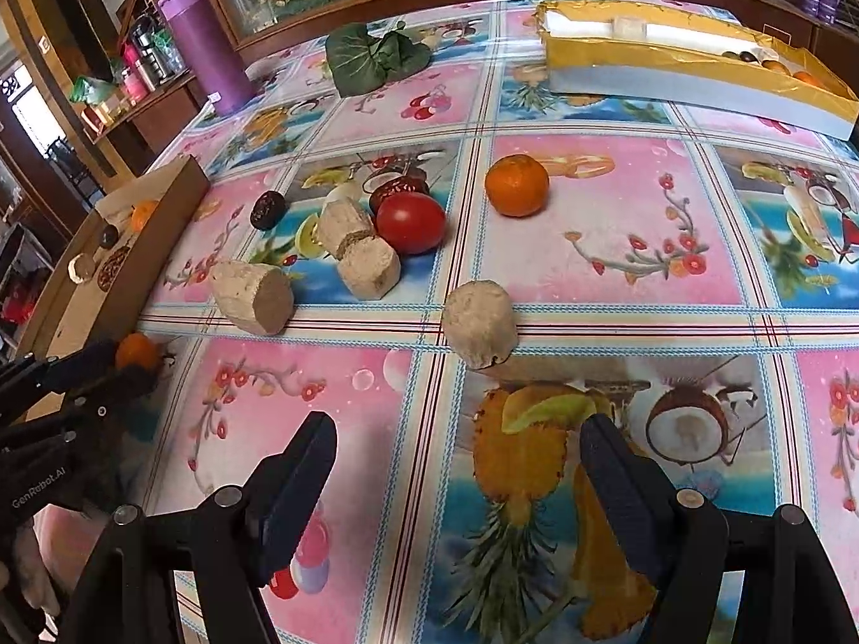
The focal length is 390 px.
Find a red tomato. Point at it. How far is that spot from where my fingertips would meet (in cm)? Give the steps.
Where the fingertips would meet: pixel (460, 420), depth: about 12.9 cm
Red tomato: pixel (411, 218), depth: about 17.3 cm
Forward = object depth - fingertip depth = 17.3 - 12.9 = 4.4 cm
Right of the fingertips: about -2.2 cm
Down from the fingertips: about -7.9 cm
Distance = sqrt(forward^2 + right^2 + down^2) = sqrt(4.4^2 + (-2.2)^2 + (-7.9)^2) = 9.3 cm
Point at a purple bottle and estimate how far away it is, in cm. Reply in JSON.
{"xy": [206, 49], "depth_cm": 33.9}
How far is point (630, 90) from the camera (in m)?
0.234
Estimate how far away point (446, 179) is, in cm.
21.9
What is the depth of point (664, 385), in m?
0.131
